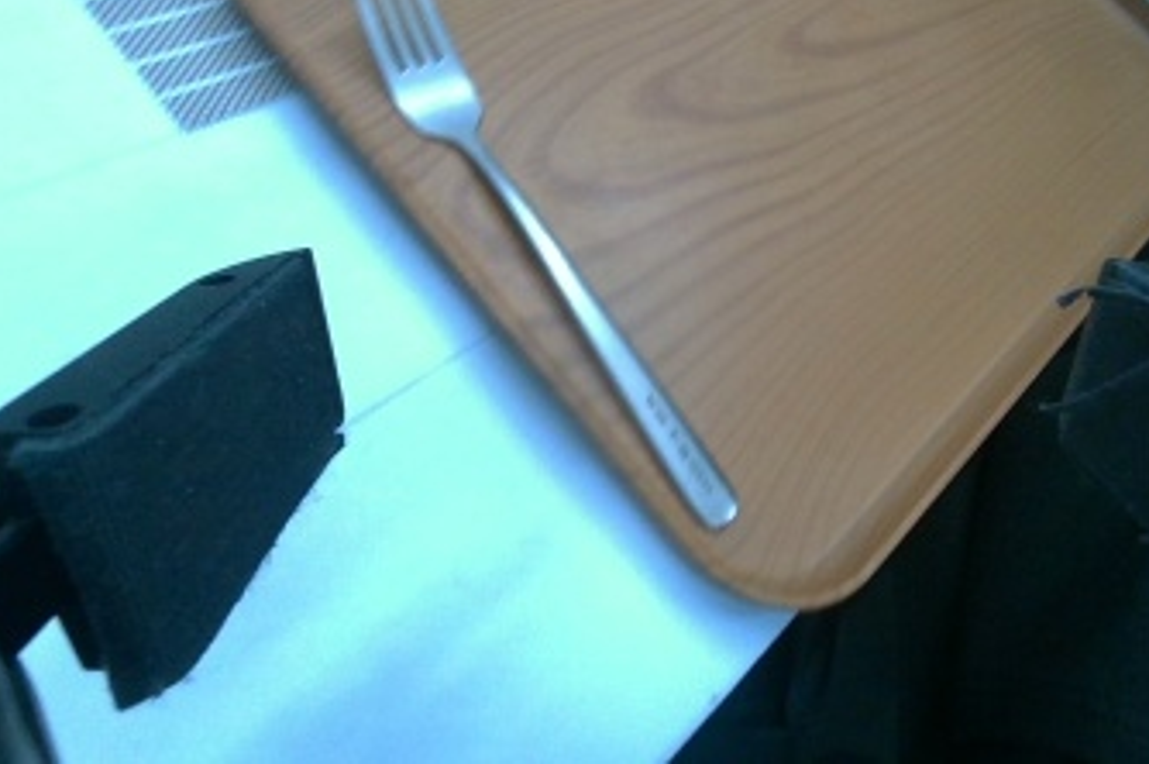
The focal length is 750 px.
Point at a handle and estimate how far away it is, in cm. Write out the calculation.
Position in the image: (693, 469)
Endpoints: (471, 138), (727, 522)
Size in the image = sqrt((727 - 471)^2 + (522 - 138)^2) = 462 px
Actual size: about 13.0 cm
Depth = focal length * actual size / size in the image = 750 * 13.0 / 462 = 21.1 cm
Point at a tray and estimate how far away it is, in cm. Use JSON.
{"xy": [841, 135], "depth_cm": 26.9}
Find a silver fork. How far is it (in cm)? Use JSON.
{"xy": [424, 73], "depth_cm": 21.8}
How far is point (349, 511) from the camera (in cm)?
16.9
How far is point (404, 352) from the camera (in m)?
0.19
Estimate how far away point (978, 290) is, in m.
0.26
